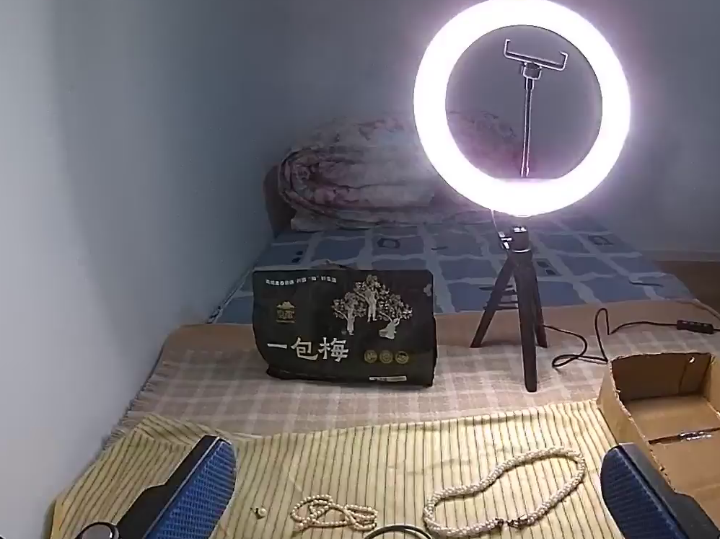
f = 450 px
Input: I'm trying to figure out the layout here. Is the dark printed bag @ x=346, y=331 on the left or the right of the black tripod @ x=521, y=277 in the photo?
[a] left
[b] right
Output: a
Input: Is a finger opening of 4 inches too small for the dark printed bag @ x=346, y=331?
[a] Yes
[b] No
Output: a
